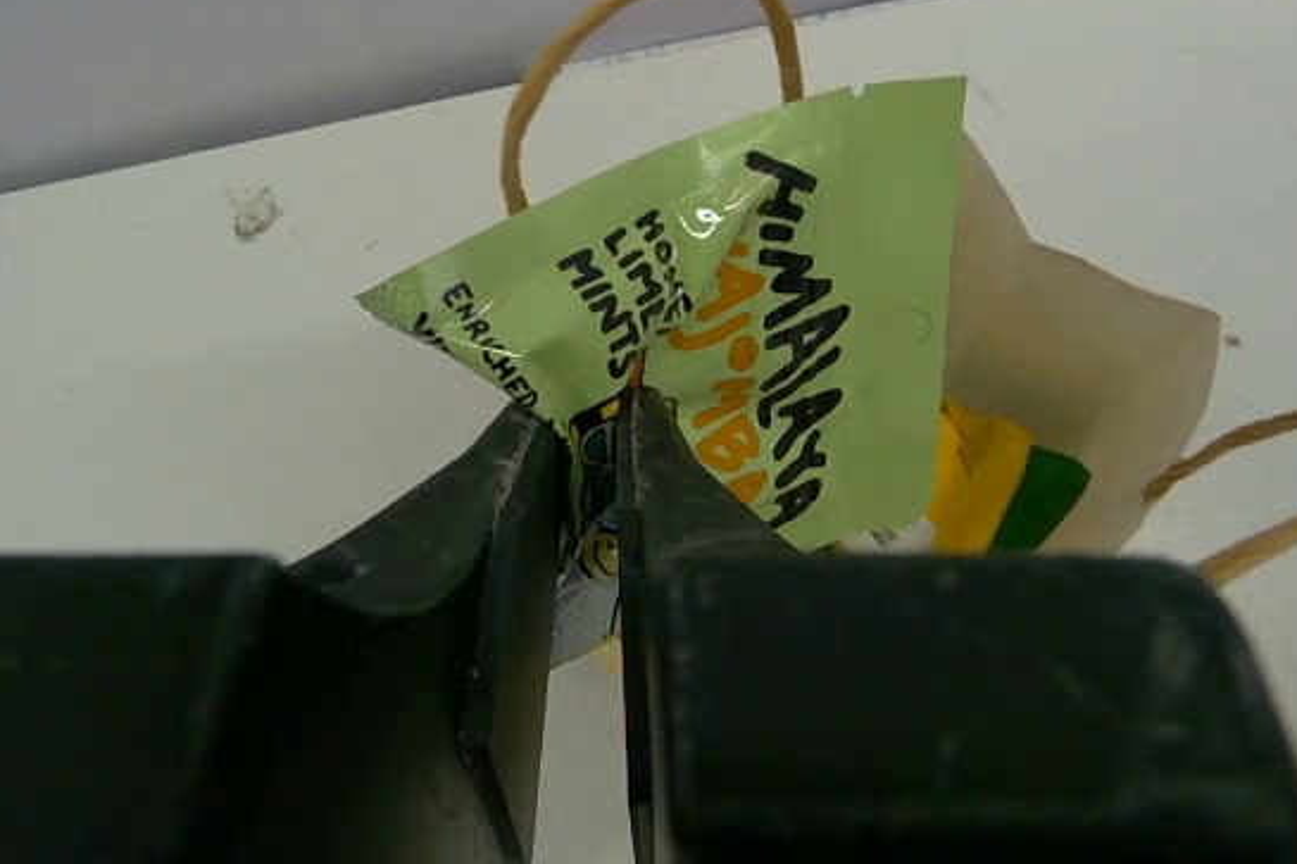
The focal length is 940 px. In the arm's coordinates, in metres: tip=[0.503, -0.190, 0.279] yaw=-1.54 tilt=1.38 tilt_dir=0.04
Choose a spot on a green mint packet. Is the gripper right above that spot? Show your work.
Green mint packet: pixel (769, 255)
Going straight down, the gripper lands at: (593, 406)
Gap right in the picture: about 0.029 m
Gap up in the picture: about 0.019 m
Picture right, in the arm's axes = (cos(yaw), sin(yaw)) = (cos(-1.54), sin(-1.54)) = (0.031, -1.000)
Picture up, in the arm's axes = (-sin(yaw), cos(yaw)) = (1.000, 0.031)
Move = gap right * picture right + gap up * picture up = 0.029 * (0.031, -1.000) + 0.019 * (1.000, 0.031) = (0.020, -0.028) m
Goal = tip + move = (0.503, -0.190) + (0.020, -0.028) = (0.523, -0.218) m
Length of the move = sqrt(0.020^2 + (-0.028)^2) = 0.034 m
Lined up (within 0.02 m)? 0.034 >= 0.02, so no
